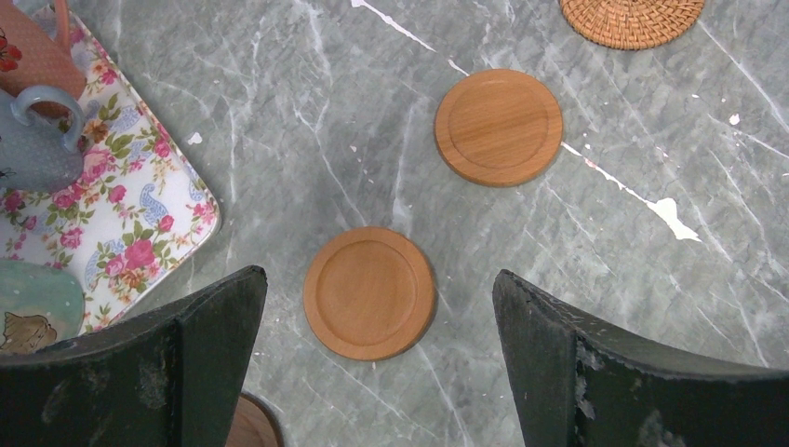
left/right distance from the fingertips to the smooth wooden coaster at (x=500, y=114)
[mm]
Right 81 mm.
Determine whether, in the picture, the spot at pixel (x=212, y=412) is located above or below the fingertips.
Below.
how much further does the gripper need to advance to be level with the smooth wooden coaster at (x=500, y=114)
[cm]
16.5 cm.
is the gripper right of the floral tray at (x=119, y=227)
Yes.
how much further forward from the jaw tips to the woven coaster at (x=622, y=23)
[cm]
22.0 cm.
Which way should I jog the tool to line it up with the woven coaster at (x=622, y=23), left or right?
Right.
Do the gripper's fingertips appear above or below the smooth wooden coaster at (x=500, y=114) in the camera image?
Below.
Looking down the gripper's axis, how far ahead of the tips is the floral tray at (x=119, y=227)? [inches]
4.6 in.
